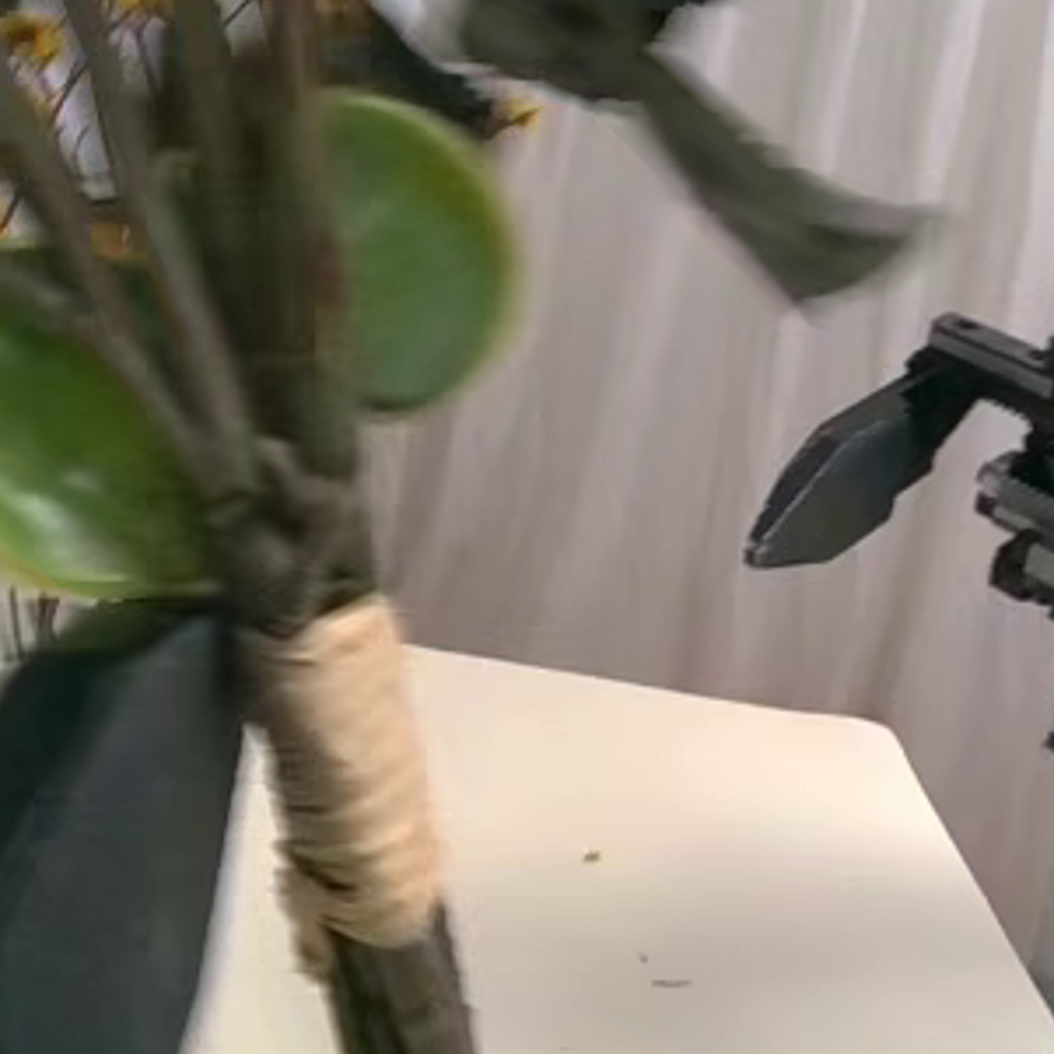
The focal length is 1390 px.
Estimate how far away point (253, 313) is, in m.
0.10
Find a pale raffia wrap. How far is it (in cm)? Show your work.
Position in the image: (358, 835)
Edge pixels: (276, 796), (421, 771)
Apparent span = sqrt((421 - 276)^2 + (796 - 771)^2) = 147 px
Physical span: about 1.1 cm
Depth = focal length * physical span / apparent span = 1390 * 1.1 / 147 = 10.4 cm
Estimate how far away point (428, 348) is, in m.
0.11
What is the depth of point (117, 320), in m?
0.10
